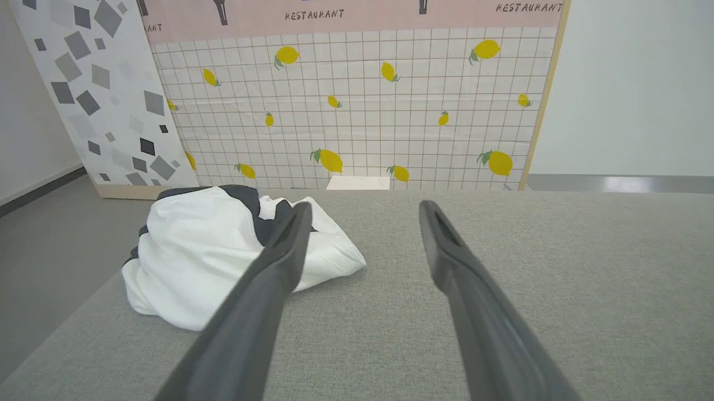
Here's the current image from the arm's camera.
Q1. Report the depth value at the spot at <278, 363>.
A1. 8.9 in.

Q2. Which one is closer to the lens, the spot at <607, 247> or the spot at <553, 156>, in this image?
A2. The spot at <607, 247>.

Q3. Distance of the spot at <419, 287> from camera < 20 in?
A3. Yep.

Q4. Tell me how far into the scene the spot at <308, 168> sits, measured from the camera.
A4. 40.7 in.

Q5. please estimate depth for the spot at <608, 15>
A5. 32.2 in.

